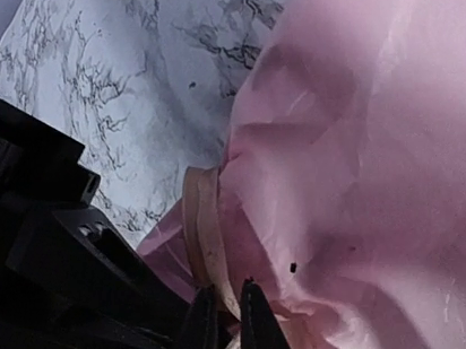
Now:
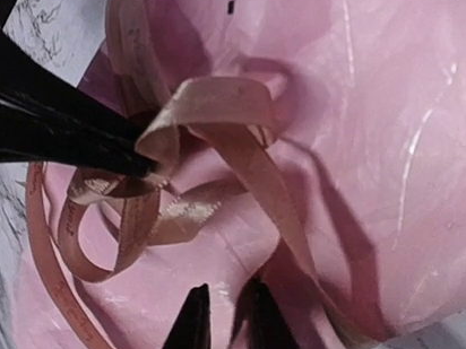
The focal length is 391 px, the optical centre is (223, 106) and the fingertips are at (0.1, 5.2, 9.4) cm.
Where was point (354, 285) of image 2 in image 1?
out of view
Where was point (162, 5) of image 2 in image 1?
[231, 215]
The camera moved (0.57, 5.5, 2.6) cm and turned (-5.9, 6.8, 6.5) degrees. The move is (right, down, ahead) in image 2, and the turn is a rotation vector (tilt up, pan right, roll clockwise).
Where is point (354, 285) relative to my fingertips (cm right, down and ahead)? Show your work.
Match in image 1: out of view, so can't triangulate
Estimated depth ≈ 7.8 cm
Right of the camera ≈ 2.9 cm
Down from the camera ≈ 4.0 cm
From the fingertips = (right, down, depth) − fingertips = (2.9, 4.0, 7.8) − (0.1, 5.2, 9.4) = (2.8, -1.2, -1.6) cm
Is that point where the fingertips would close? maybe
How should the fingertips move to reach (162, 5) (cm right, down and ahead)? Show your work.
Match in image 1: (231, 215)
Lens distortion: small
Corrected for the turn = (231, 215) rotated by (5.9, -6.8, -6.5) degrees = (195, 174)
Parallax in y = 174 − 5 = 169 px
Pixels from centre = 174 − 106 = 68 px
Depth = (focal length × move down − pixels from centre × move ahead) / parallax = (391 × 5.5 − 68 × 2.6) / 169 = (2150.5 − 176.8) / 169 = 1973.7 / 169 = 11.7 cm
Right of the camera = (x − centre x) × depth / focal length = (162 − 223) × 11.7 / 391 = -1.8 cm
Down from the camera = (y − centre y) × depth / focal length = (5 − 106) × 11.7 / 391 = -3.0 cm
From the fingertips = (right, down, depth) − fingertips = (-1.8, -3.0, 11.7) − (0.1, 5.2, 9.4) = (-1.9, -8.2, 2.3) cm
Is that point where the fingertips would close? no
